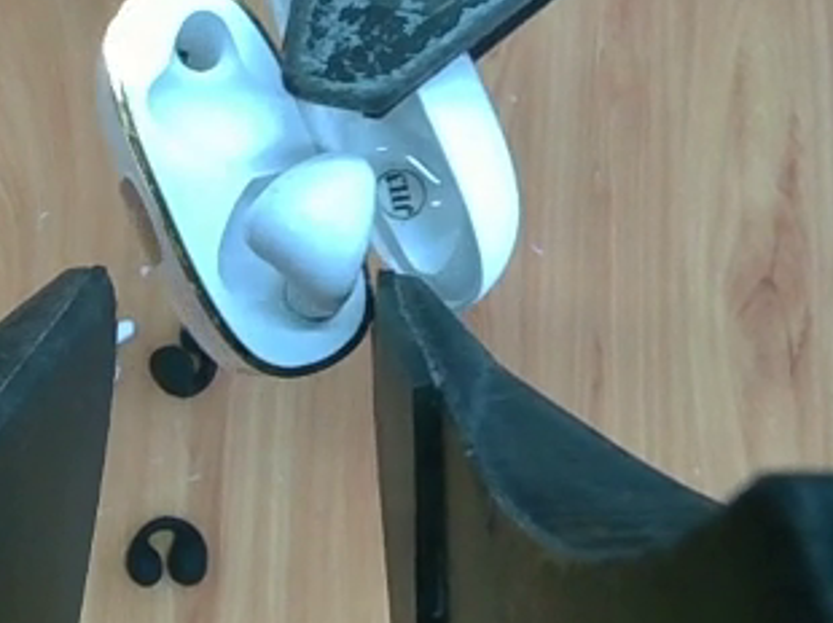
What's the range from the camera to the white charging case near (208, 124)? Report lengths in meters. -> Around 0.14 meters
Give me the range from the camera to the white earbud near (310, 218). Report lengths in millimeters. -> Around 133 millimeters
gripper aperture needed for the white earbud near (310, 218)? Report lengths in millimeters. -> Around 14 millimeters
